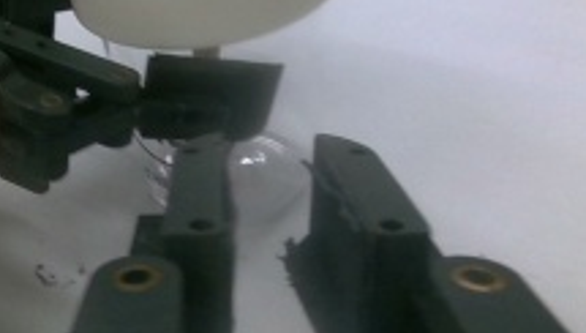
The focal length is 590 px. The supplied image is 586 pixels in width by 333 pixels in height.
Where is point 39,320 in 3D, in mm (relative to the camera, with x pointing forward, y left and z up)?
(190, 85, -52)

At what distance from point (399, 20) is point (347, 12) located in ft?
0.097

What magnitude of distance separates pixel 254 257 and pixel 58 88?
0.100 metres

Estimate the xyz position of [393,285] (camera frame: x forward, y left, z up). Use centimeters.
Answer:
(7.8, -1.2, -1.5)

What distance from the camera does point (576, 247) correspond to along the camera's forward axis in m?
0.214

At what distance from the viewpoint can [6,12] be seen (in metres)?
0.174

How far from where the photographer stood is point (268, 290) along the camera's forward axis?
0.200 metres

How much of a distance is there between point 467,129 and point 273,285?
0.114 metres

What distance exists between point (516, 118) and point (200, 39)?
166 millimetres

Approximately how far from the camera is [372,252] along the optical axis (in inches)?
3.01

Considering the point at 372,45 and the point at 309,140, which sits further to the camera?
the point at 372,45

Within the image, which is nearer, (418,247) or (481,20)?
(418,247)

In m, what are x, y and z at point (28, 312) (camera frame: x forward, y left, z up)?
(0.193, 0.090, -0.050)

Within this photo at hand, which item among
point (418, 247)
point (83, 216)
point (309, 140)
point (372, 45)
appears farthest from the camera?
point (372, 45)

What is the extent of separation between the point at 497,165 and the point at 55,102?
0.178 meters

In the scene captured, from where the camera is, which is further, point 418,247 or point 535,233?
point 535,233

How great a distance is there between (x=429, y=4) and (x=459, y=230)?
17.2cm

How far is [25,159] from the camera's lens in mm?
129

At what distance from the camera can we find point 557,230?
219 millimetres

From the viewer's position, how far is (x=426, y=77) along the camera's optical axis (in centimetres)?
29.2

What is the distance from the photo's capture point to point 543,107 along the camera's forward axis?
27.1 centimetres

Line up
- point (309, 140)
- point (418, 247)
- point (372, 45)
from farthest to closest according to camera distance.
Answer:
1. point (372, 45)
2. point (309, 140)
3. point (418, 247)

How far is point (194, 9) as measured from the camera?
14.6 centimetres
